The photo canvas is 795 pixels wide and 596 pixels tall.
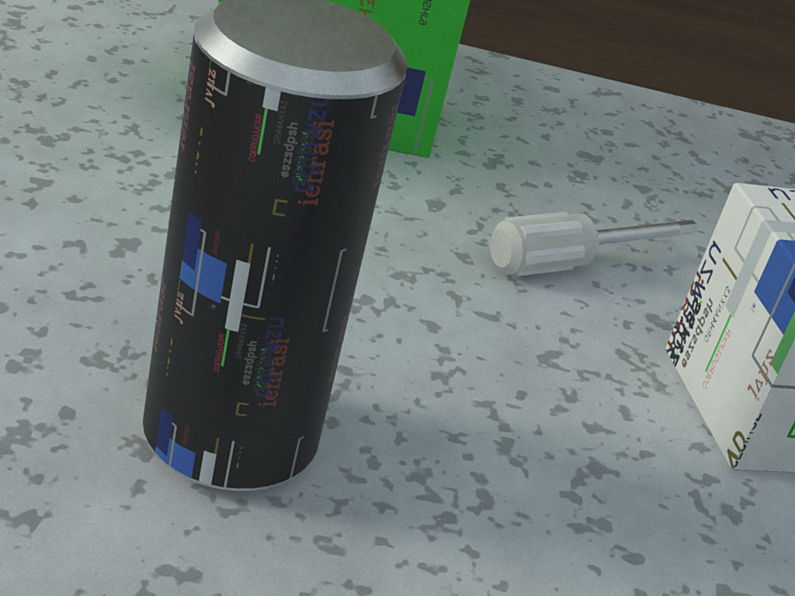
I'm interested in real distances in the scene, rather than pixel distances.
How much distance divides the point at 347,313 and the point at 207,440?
2.06 inches

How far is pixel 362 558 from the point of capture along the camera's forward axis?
13.94 inches

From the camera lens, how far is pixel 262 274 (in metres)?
0.32

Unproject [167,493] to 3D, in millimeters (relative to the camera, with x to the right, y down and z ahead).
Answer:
(-65, 55, 359)

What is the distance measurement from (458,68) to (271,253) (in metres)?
0.36

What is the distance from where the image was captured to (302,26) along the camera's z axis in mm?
310

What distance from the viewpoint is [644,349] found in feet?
1.55

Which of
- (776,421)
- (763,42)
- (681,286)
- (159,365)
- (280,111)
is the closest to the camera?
(280,111)

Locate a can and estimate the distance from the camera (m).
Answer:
(266, 234), 0.311 m

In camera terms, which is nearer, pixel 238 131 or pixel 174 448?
pixel 238 131

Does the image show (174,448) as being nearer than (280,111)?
No

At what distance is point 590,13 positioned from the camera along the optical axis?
32.19 inches

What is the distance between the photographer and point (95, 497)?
0.35 m

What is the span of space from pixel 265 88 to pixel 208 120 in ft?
0.07

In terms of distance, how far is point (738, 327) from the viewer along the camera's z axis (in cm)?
42.4

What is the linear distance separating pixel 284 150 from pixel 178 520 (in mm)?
115

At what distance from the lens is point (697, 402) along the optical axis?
447mm

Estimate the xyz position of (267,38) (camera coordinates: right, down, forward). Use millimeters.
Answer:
(-31, -62, 300)
